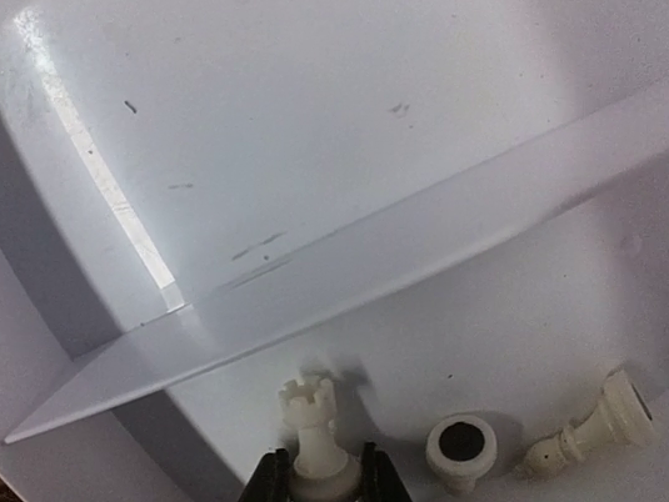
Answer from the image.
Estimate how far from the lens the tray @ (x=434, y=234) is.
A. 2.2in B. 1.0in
A
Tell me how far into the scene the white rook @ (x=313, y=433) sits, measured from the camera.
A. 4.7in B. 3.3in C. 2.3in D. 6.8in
B
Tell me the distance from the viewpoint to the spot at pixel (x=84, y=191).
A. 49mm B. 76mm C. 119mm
B
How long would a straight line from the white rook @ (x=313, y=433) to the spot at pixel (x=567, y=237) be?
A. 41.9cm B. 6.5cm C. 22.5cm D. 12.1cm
B
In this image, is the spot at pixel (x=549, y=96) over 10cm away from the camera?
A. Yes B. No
B
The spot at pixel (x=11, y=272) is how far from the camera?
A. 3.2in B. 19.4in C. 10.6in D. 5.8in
A
